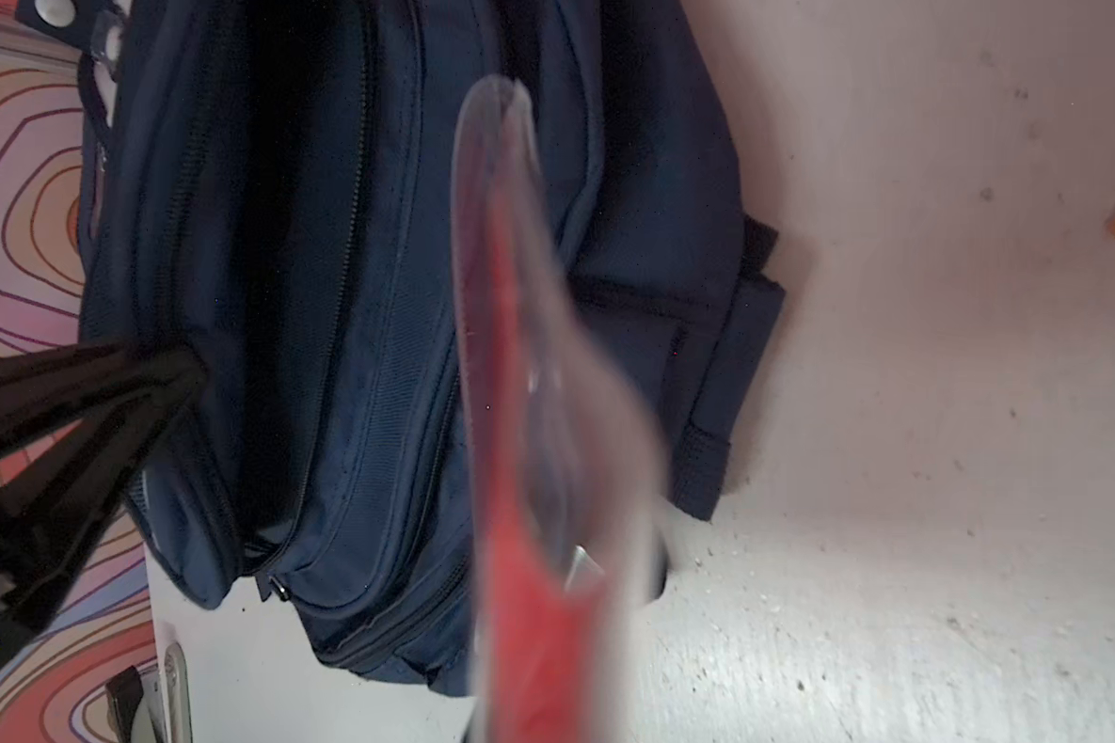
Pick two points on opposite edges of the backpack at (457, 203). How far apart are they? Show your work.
True span ≈ 19.5 cm
Opposite edges: (87, 279), (733, 148)
Span in the image = √((733 - 87)² + (279 - 148)²) = 659 px
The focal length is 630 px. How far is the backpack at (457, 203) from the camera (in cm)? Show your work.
Depth = focal length · true span / span in the image = 630 · 19.5 / 659 = 18.6 cm
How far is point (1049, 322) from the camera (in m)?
0.157
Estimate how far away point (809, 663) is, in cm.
20.1
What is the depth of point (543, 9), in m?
0.184
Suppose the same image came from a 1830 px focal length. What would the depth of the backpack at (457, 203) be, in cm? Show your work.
Depth = focal length · true span / span in the image = 1830 · 19.5 / 659 = 54.2 cm
